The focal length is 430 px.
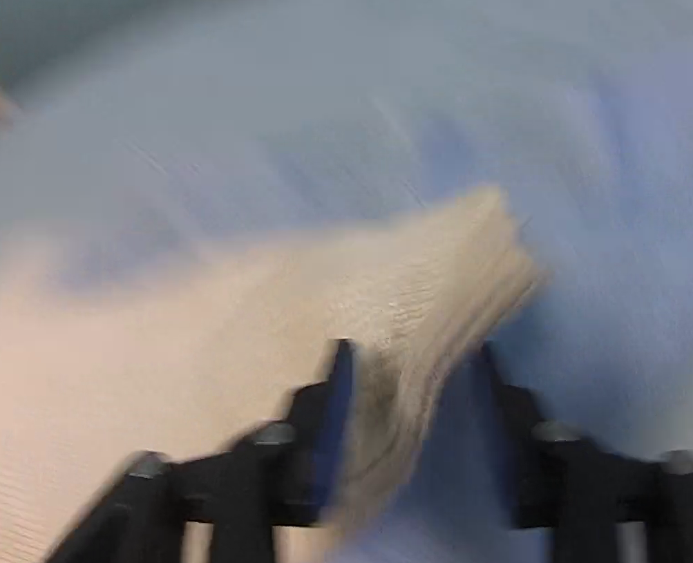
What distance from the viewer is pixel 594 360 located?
17.3 centimetres

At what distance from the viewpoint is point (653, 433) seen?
0.161 metres

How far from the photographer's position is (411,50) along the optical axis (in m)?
0.298

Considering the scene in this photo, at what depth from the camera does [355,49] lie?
317mm

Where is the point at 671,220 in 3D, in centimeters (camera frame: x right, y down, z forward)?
(18.1, -3.1, 18.6)

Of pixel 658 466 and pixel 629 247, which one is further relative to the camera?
pixel 629 247

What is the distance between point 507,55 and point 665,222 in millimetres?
175

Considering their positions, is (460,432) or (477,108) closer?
(460,432)

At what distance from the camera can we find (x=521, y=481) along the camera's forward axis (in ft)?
0.217

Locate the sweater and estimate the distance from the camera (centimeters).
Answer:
[439, 289], 15.3 centimeters

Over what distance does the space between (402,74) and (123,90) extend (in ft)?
1.065

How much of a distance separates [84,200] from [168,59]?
19.0 cm

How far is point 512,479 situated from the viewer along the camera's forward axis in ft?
0.229

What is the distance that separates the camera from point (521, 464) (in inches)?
2.74

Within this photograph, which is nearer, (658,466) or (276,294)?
(658,466)

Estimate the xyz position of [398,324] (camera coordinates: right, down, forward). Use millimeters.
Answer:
(18, 15, 152)

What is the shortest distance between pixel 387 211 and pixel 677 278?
0.166 meters

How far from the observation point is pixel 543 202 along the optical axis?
0.213 meters
